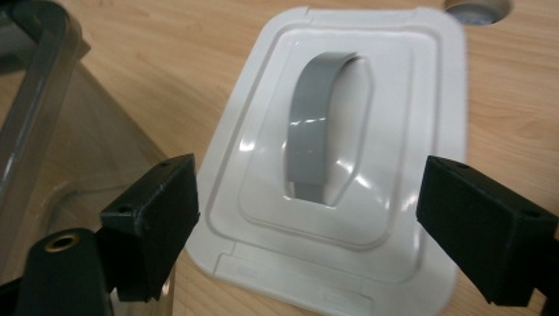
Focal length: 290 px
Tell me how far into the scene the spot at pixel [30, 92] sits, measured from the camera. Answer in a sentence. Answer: The depth of the spot at pixel [30, 92] is 96 mm.
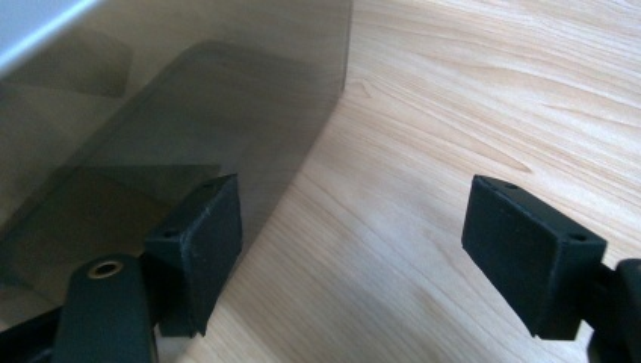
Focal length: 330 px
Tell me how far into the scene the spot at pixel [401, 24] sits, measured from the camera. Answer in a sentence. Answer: The depth of the spot at pixel [401, 24] is 226 mm.
